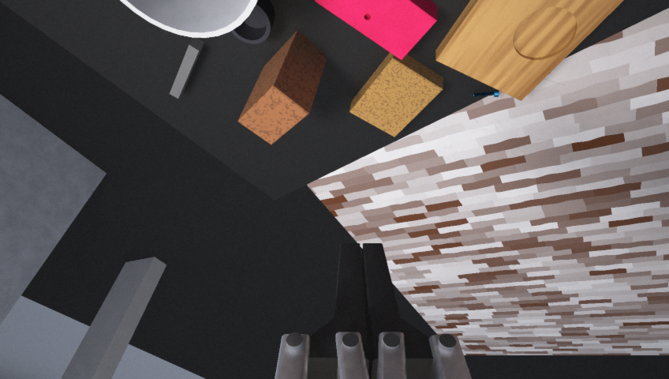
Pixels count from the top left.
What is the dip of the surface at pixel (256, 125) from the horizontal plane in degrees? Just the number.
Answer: 0
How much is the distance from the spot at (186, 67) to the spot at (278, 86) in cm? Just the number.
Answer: 11.3
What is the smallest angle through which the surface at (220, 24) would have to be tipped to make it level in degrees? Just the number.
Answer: 89
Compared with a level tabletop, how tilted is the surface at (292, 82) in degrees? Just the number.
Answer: 90
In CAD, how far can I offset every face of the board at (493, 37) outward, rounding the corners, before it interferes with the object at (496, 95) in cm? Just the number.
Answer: 0.6
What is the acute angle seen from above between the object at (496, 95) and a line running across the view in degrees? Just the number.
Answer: 13
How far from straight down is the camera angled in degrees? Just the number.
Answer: 52
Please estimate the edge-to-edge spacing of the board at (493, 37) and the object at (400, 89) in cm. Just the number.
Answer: 1.4
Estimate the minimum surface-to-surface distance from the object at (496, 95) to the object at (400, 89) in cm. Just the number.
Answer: 2.7
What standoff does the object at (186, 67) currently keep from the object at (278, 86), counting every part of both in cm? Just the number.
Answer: 4.9
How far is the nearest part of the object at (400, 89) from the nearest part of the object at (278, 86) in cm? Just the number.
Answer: 3.7
